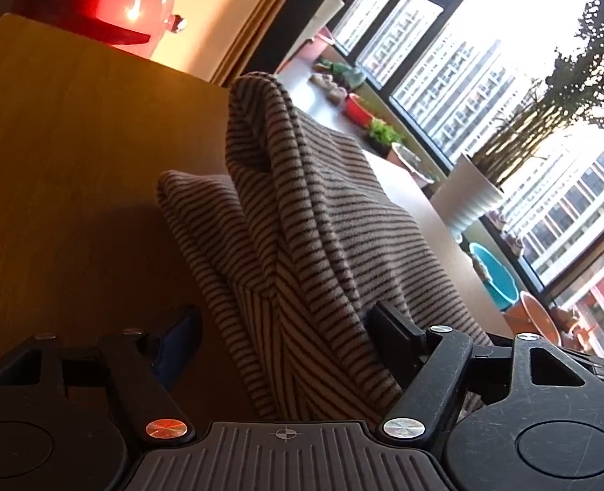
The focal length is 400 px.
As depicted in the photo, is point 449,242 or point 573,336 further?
point 573,336

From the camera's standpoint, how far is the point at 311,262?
0.448ft

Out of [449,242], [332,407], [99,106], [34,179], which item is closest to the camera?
[332,407]

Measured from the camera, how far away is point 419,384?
79 millimetres

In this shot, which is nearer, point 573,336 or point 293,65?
point 573,336

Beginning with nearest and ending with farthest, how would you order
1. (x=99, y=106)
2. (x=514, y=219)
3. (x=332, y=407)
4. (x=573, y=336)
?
(x=332, y=407) → (x=99, y=106) → (x=573, y=336) → (x=514, y=219)

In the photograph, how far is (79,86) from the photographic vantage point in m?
0.24

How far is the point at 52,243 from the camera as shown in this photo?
0.15 m

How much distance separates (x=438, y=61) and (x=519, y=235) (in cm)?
144.0

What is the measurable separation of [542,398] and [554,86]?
6.963 ft

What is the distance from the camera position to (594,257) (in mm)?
1576

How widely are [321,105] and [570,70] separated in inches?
62.60

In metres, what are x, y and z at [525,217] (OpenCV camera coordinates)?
(1.221, -0.133, 1.958)

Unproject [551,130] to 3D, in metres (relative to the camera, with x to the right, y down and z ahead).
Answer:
(1.225, -0.531, 1.631)

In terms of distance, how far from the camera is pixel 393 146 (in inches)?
91.16

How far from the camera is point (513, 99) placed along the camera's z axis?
84.09 inches

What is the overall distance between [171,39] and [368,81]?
266.7 cm

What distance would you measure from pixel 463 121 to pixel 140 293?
8.811ft

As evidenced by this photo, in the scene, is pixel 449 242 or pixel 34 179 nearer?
pixel 34 179

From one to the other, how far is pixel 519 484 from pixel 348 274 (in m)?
0.10

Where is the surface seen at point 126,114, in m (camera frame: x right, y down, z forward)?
(-0.122, -0.090, 0.250)

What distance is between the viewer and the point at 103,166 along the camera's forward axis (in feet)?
0.68

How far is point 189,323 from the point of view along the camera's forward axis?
0.12 m
